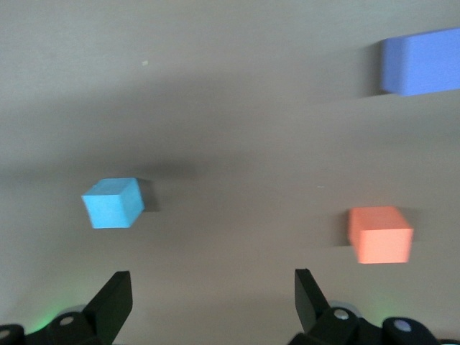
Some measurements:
what correction lines the end effector up with the blue block near column 420, row 64? horizontal and vertical
Right 0.211 meters and up 0.159 meters
Say whether the orange block near column 381, row 233 is less than 0.4 meters from the pincer tips.
Yes
Teleop check — nudging the hand 0.07 meters forward, would it still be short of the blue block near column 420, row 64?
Yes
